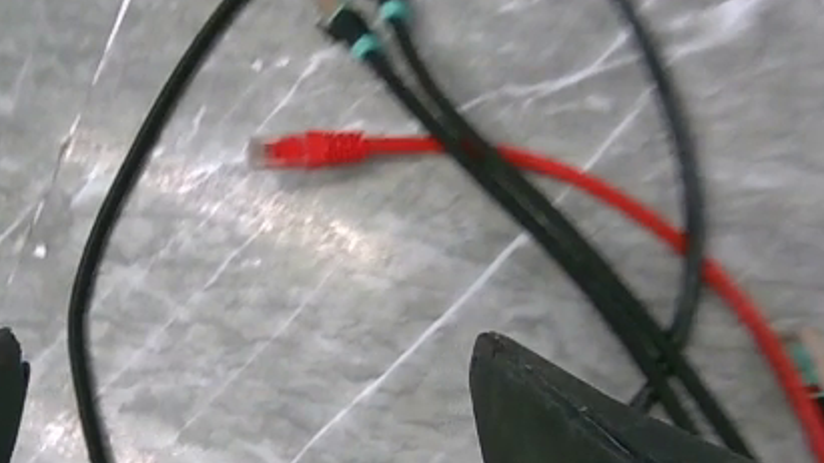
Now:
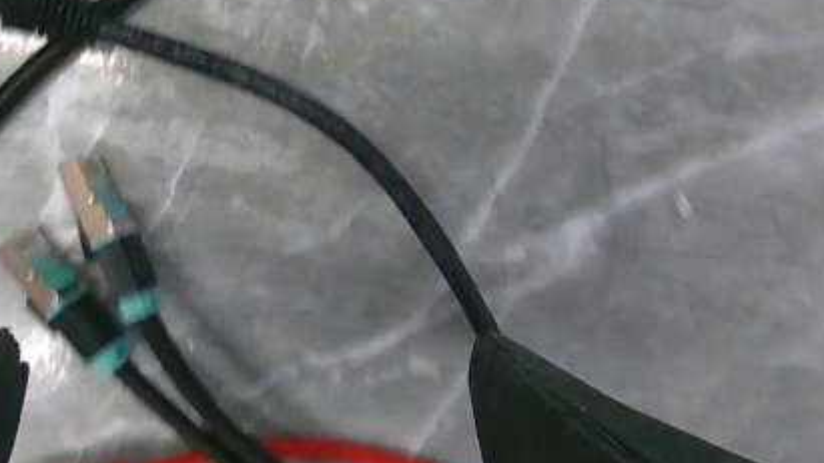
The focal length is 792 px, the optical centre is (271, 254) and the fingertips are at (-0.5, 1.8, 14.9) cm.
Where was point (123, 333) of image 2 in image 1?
[380, 34]
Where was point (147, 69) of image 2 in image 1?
out of view
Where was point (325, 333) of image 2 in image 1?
[522, 71]
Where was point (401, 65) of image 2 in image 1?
out of view
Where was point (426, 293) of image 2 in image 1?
[603, 47]
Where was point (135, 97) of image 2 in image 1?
out of view
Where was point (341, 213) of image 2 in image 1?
out of view
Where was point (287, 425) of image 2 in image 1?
[486, 135]
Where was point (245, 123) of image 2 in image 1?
out of view
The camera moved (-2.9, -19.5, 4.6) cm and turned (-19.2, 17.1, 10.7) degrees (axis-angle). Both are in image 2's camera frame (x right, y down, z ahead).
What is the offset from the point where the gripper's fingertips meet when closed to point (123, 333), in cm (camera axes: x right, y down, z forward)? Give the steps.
Same point in image 1: (380, 34)
Lens distortion: small
With the camera's turn undone = (380, 34) rotated by (19.2, -17.1, -10.7) degrees = (59, -297)
Disparity in y = -297 - 333 = -630 px
Pixels from centre = -297 - 254 = -551 px
Depth = (focal length · move down - pixels from centre · move ahead) / disparity = (792 · (-19.5) - (-551) · 4.6) / (-630) = (-15444 - (-2534.6)) / (-630) = -12909.4 / (-630) = 20.5 cm
Right of the camera = (x - centre x) · depth / focal length = (123 - 271) · 20.5 / 792 = -3.8 cm
Down from the camera = (y - centre y) · depth / focal length = (333 - 254) · 20.5 / 792 = 2.0 cm
Offset = (right, down, depth) - fingertips = (-3.8, 2.0, 20.5) - (-0.5, 1.8, 14.9) = (-3.3, 0.2, 5.6) cm
Is that point where the fingertips would close? no
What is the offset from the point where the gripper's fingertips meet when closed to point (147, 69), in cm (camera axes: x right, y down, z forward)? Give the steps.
Same point in image 1: out of view, so can't triangulate
Depth ≈ 20.4 cm
Right of the camera = (x - centre x) · depth / focal length = (147 - 271) · 20.4 / 792 = -3.2 cm
Down from the camera = (y - centre y) · depth / focal length = (69 - 254) · 20.4 / 792 = -4.8 cm
Offset = (right, down, depth) - fingertips = (-3.2, -4.8, 20.4) - (-0.5, 1.8, 14.9) = (-2.7, -6.6, 5.5) cm
Is that point where the fingertips would close? no
